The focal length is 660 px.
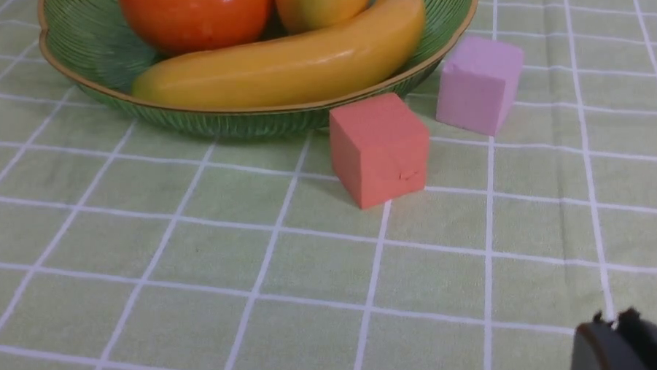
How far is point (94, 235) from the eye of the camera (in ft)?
0.991

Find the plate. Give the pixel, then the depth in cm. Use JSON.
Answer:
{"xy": [86, 39], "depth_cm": 39.7}

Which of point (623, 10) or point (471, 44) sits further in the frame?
point (623, 10)

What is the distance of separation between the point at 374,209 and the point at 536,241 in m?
0.075

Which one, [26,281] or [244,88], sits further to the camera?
[244,88]

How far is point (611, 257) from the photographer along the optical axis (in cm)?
28.2

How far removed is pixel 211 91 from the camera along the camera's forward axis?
0.336 meters

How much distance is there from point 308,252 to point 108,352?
0.090m

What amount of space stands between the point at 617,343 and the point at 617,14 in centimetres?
40.4

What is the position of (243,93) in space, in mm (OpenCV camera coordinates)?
(-43, -46, 339)

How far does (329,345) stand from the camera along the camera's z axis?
253mm

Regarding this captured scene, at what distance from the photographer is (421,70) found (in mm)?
328

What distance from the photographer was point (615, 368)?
9.0cm

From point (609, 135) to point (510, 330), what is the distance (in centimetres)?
14.6

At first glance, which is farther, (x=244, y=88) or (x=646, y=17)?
(x=646, y=17)

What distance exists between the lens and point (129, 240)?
299 millimetres

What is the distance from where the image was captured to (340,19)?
1.203 ft

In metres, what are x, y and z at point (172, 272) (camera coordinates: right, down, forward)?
(-0.066, 0.037, 0.284)
